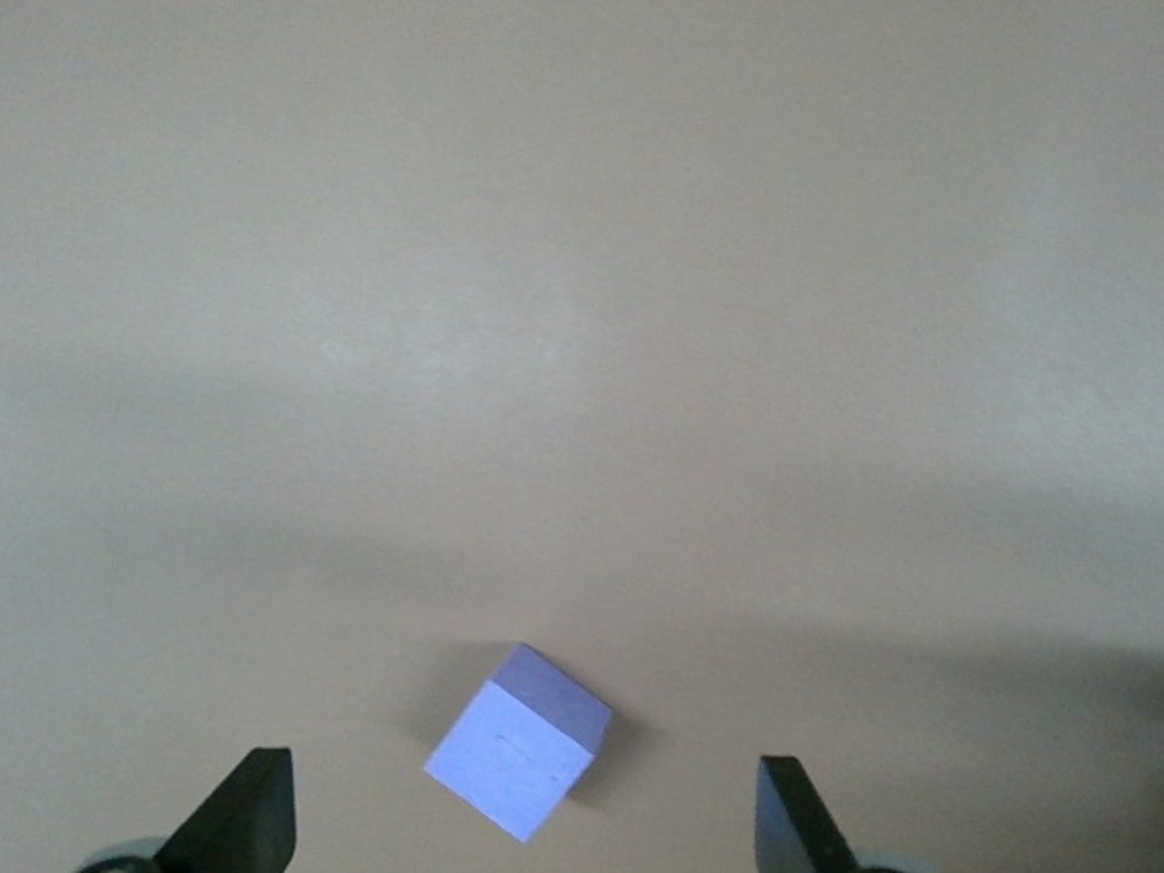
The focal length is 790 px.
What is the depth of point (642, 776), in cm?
42.6
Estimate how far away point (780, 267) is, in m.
0.387
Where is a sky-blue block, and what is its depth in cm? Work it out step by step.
Position in the image: (532, 731)
Opposite edges: (474, 807), (569, 680)
Apparent size = √((569 - 474)² + (807 - 680)²) = 159 px
Actual size ≈ 7.8 cm
Distance from the camera = focal length · actual size / apparent size = 790 · 7.8 / 159 = 38.8 cm
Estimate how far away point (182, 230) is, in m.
0.440
